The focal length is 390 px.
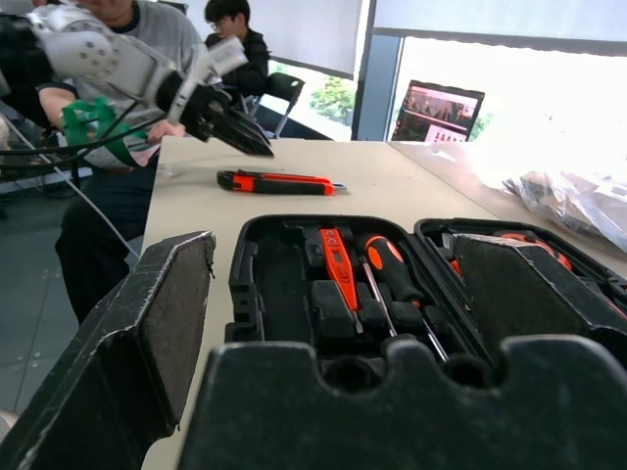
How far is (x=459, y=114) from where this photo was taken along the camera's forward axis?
995mm

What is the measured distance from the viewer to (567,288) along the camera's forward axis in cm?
6.3

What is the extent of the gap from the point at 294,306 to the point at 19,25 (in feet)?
1.071

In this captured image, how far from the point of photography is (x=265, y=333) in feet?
0.778

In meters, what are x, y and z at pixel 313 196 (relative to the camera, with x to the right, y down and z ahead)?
(0.007, -0.042, 0.449)

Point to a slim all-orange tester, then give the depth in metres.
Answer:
[338,267], 0.288 metres

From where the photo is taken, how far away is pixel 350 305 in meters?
0.253

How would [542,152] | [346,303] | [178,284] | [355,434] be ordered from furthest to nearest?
[542,152] → [346,303] → [178,284] → [355,434]

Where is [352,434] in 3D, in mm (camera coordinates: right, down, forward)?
(5, 22, 41)

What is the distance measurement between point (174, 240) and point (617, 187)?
466 millimetres

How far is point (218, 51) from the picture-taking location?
0.404 m

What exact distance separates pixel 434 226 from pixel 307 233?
122mm

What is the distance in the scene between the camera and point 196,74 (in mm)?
393

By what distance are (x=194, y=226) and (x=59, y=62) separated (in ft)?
0.616

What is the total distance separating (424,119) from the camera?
1.135 metres

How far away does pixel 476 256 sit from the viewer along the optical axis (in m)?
0.090

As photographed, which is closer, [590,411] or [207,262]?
[590,411]

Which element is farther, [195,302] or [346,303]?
[346,303]
